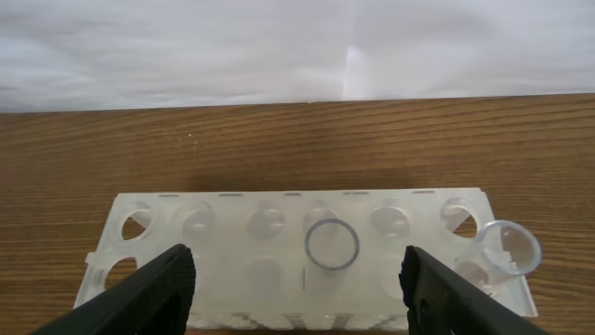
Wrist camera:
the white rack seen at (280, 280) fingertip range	0.04 m
